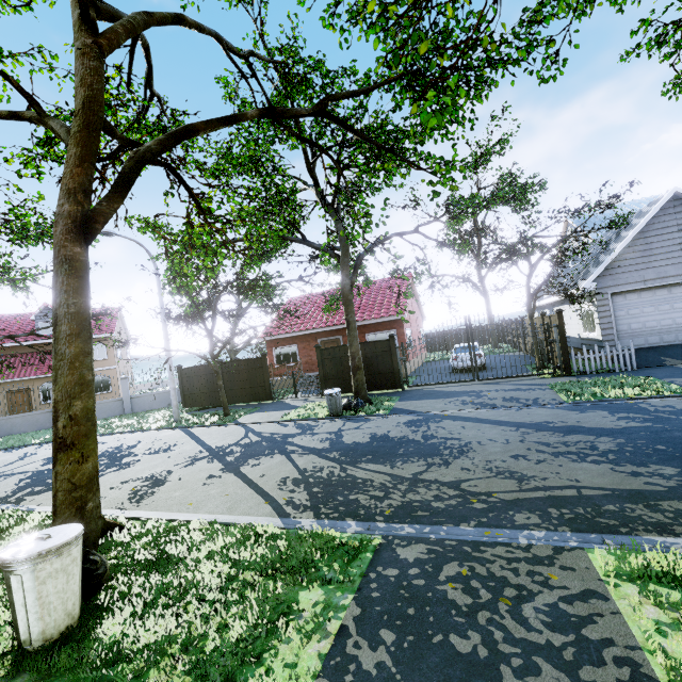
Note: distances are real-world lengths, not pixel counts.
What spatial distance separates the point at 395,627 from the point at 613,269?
16.8 metres

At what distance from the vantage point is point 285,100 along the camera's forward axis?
13.0m

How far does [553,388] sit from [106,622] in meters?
12.9

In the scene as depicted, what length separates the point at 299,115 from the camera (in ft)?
21.6

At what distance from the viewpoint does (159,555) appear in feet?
15.5

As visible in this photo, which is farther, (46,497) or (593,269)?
(593,269)

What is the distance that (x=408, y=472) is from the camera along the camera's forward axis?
654 cm

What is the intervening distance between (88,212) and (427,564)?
694 cm

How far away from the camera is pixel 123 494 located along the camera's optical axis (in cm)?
757

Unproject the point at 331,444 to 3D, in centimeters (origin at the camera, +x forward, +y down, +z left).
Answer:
(908, 277, 24)

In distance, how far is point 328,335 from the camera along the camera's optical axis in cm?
2295

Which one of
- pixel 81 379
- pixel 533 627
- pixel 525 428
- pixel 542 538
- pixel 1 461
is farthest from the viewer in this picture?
pixel 1 461

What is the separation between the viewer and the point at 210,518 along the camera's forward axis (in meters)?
5.73

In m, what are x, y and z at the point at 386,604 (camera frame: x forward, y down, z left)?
(3.27, 2.53, -0.43)

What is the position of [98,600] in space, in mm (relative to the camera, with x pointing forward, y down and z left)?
(3893, 2962, 2767)

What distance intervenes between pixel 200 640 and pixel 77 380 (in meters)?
4.00

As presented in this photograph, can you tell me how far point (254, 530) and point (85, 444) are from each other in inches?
113

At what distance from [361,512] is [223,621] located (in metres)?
2.46

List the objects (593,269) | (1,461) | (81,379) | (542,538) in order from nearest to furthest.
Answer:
(542,538) < (81,379) < (1,461) < (593,269)

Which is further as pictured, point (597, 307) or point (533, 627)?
point (597, 307)

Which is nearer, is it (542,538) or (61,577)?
(61,577)

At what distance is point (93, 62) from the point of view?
5582mm

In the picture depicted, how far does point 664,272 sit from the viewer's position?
45.2 feet
